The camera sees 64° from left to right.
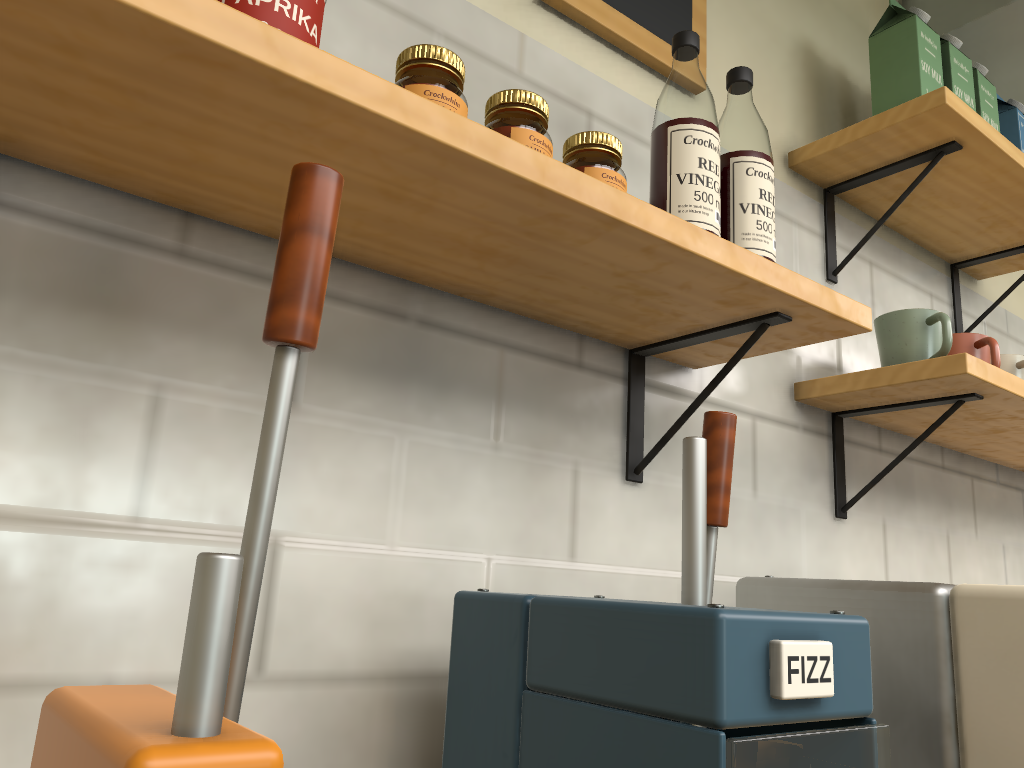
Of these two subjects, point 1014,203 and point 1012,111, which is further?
point 1012,111

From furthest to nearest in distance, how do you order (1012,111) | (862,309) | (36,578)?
(1012,111) > (862,309) > (36,578)

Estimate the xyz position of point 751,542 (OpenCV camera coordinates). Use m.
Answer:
(0.287, 0.190, 0.981)

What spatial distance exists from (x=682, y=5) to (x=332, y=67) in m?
0.720

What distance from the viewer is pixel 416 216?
1.976 ft

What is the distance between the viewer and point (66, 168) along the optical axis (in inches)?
22.09

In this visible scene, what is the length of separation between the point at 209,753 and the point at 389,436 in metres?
0.443

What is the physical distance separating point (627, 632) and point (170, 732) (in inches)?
10.54

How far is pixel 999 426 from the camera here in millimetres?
1156

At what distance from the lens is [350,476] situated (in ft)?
2.197

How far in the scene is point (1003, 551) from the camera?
4.613 ft

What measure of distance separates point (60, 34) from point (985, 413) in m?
1.111

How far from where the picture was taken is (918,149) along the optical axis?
1096 mm

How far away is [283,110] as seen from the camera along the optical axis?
475mm

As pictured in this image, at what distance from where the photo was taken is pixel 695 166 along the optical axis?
2.469 ft

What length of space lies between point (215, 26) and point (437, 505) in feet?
1.393

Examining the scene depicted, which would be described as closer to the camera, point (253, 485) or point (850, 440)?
point (253, 485)

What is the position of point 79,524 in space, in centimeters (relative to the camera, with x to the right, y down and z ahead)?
(-28.7, 9.3, 54.3)

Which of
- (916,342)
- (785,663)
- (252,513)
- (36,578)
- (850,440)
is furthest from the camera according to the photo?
(850,440)

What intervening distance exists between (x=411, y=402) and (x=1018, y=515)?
1.267 m

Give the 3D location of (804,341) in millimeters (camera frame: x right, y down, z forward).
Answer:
(299, -43, 835)

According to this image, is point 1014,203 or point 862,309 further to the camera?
point 1014,203

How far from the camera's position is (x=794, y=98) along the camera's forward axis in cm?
121.1
